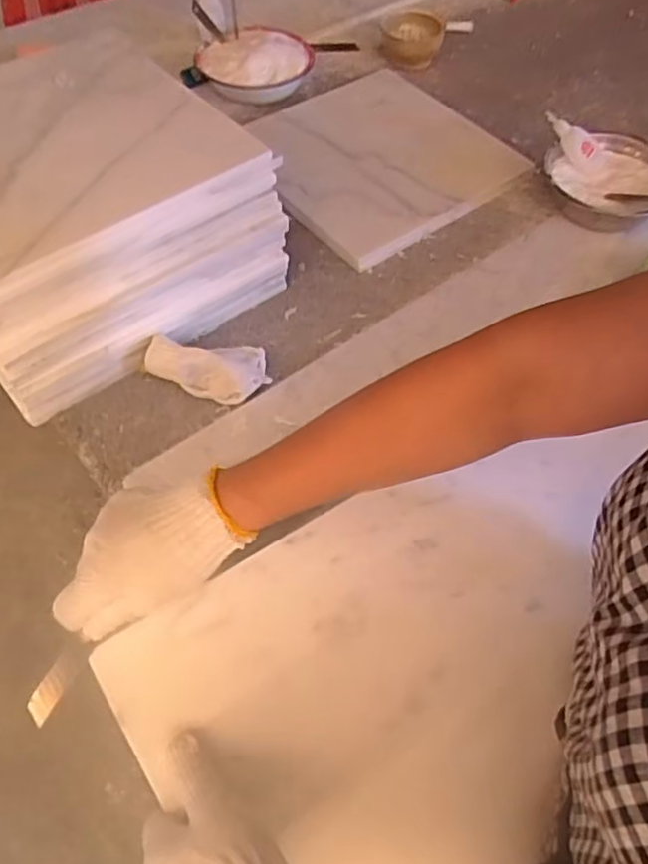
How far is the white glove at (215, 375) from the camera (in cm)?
63.7
